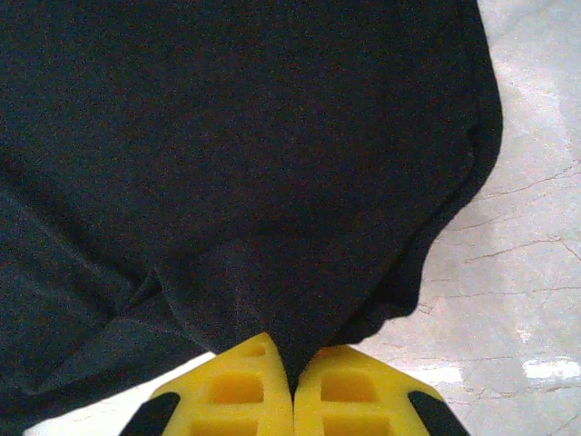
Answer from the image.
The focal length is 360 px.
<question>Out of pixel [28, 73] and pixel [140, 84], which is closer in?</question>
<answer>That's pixel [140, 84].</answer>
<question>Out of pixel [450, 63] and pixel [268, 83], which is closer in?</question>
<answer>That's pixel [450, 63].</answer>
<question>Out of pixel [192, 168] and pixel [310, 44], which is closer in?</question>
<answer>That's pixel [310, 44].</answer>
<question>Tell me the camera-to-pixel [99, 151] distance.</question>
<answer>Its depth is about 24.7 centimeters.</answer>
